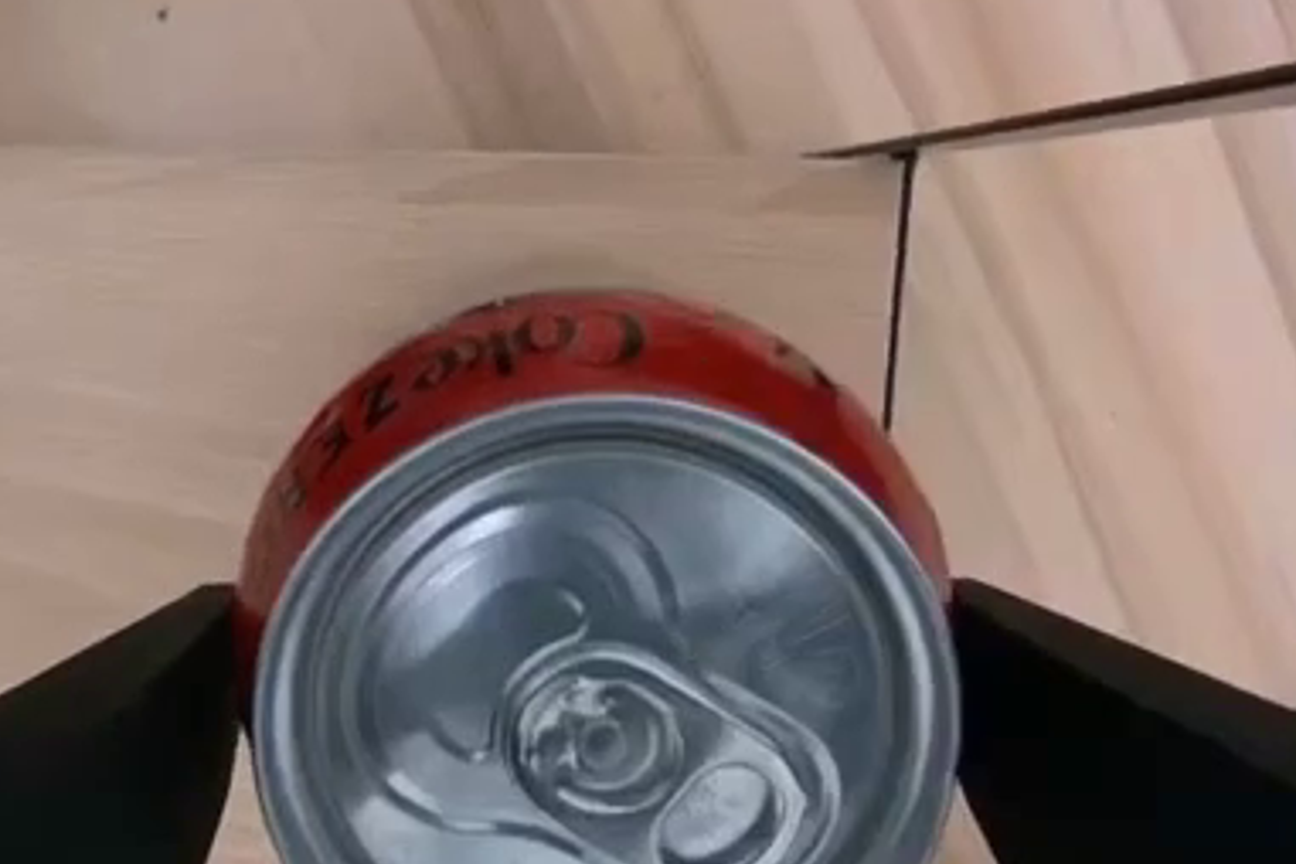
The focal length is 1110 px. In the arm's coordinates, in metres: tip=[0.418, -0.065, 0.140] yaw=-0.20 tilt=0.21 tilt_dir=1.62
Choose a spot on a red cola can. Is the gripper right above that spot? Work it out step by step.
Red cola can: pixel (586, 702)
Spot straight below the gripper: (601, 618)
Offset right in the picture: about -0.002 m
Offset up in the picture: about -0.002 m
Picture right, in the arm's axes = (cos(yaw), sin(yaw)) = (cos(-0.20), sin(-0.20)) = (0.980, -0.199)
Picture up, in the arm's axes = (-sin(yaw), cos(yaw)) = (0.199, 0.980)
Move = offset right * picture right + offset up * picture up = -0.002 * (0.980, -0.199) + (-0.002) * (0.199, 0.980) = (-0.002, -0.002) m
New position = tip + move = (0.418, -0.065) + (-0.002, -0.002) = (0.416, -0.067) m
Distance to move = sqrt((-0.002)^2 + (-0.002)^2) = 0.003 m
Lined up (within 0.02 m)? 0.003 < 0.02, so yes
